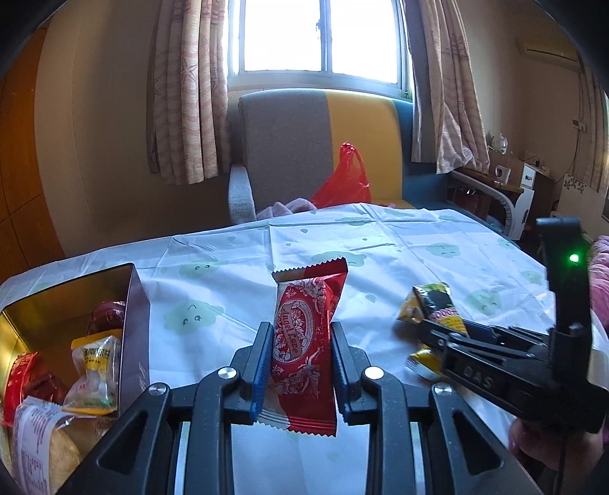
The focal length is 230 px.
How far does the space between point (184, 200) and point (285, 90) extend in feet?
2.516

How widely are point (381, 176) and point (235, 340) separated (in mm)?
1068

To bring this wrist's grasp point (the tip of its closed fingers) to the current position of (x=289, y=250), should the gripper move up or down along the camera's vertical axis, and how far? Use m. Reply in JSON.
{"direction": "up", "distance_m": 0.056}

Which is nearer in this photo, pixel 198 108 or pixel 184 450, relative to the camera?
pixel 184 450

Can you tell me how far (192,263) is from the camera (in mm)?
293

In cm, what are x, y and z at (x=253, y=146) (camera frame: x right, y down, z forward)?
(-19.0, -49.1, 86.1)

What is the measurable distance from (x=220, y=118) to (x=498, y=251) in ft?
3.557

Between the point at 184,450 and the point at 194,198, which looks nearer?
the point at 184,450

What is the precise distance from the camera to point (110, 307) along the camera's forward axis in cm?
17.5

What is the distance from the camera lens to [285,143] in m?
0.883

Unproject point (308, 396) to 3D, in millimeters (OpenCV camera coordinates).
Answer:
(4, 56, 90)

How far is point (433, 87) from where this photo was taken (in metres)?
0.828

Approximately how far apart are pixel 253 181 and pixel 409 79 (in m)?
1.257

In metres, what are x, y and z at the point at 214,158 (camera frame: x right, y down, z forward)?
(-0.371, -0.467, 0.895)

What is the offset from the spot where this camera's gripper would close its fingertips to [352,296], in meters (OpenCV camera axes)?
(0.056, -0.002, 0.111)

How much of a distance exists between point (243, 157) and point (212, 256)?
0.739 meters

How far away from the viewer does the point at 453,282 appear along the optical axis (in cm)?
25.4

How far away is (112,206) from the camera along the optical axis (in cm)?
102.6

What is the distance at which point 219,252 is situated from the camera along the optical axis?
317 millimetres

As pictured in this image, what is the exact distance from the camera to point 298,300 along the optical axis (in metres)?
0.120

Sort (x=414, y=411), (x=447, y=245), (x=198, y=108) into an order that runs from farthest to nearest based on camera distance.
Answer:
1. (x=198, y=108)
2. (x=447, y=245)
3. (x=414, y=411)

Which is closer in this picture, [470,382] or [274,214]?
[470,382]

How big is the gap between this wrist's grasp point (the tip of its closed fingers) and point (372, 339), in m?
0.096

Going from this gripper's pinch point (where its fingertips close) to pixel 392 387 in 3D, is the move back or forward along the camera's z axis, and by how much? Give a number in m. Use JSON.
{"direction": "back", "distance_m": 0.064}

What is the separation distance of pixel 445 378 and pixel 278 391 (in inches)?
5.70

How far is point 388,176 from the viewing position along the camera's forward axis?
1030 mm

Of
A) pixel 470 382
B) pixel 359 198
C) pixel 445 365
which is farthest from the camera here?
pixel 359 198
